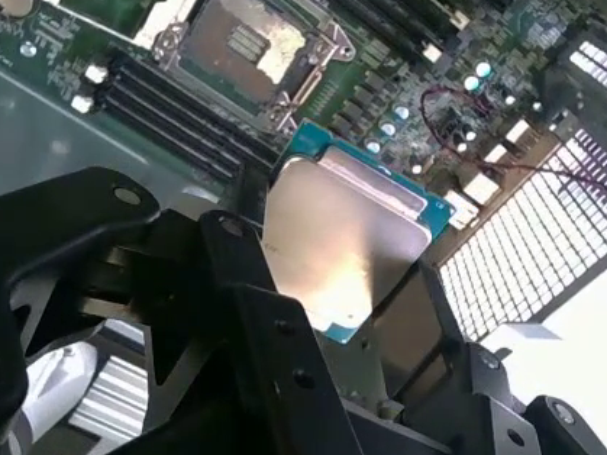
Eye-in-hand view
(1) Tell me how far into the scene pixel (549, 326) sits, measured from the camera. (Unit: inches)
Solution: 8.8 in
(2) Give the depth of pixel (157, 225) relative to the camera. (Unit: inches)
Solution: 4.3 in
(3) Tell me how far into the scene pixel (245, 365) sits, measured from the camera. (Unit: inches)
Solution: 3.1 in
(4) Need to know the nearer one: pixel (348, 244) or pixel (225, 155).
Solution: Pixel (348, 244)
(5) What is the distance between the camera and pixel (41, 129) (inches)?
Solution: 12.3 in
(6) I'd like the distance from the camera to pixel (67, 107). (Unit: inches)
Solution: 13.3 in
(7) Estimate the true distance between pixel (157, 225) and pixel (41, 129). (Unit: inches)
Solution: 9.4 in
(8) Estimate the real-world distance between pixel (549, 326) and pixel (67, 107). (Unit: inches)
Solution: 11.2 in
